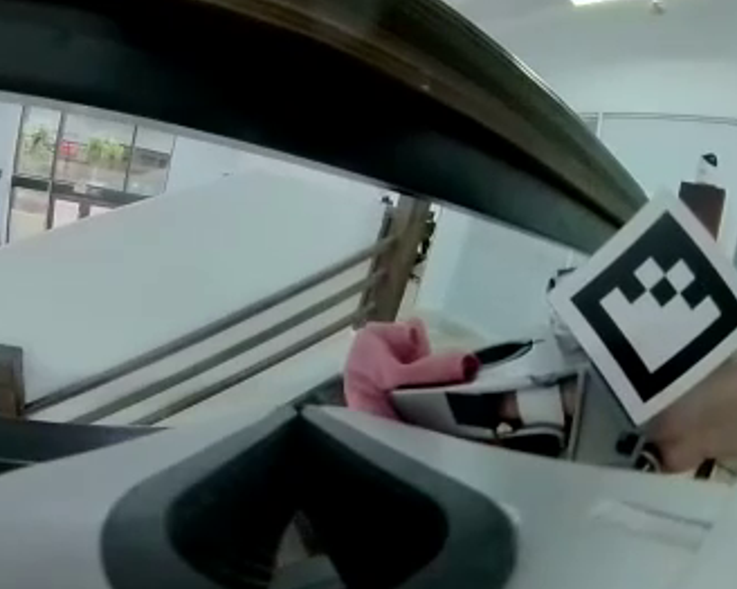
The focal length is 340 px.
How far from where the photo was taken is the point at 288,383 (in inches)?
71.52

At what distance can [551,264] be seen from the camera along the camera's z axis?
2.96 meters

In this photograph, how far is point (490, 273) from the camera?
11.293 feet

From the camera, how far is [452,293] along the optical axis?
377.3 cm

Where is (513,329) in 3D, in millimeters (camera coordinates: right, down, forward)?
(1364, 340, 3219)

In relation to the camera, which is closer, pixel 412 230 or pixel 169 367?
pixel 169 367

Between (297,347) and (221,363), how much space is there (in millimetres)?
405

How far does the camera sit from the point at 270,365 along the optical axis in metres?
1.72

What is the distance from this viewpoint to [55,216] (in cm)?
474.5

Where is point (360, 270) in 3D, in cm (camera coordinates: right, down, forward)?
(-4.1, -12.7, 185.4)

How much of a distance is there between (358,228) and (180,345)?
1.06 metres

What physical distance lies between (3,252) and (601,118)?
4.08m

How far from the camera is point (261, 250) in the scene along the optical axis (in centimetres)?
152.1

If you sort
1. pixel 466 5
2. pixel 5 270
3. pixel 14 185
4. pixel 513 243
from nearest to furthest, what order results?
pixel 5 270
pixel 466 5
pixel 513 243
pixel 14 185

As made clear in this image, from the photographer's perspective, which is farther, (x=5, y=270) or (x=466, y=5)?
(x=466, y=5)

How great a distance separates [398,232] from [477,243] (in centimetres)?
197.7

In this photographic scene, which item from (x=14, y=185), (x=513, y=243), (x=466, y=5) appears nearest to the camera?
(x=466, y=5)

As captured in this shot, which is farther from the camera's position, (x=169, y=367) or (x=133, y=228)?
(x=169, y=367)

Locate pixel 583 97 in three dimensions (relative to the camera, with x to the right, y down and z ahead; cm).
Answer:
(197.8, -165.0, 258.4)

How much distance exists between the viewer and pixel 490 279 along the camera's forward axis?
11.247 feet

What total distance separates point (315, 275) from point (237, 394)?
749 mm

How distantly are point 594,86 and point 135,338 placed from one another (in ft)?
12.61

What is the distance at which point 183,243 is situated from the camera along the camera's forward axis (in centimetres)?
132.2
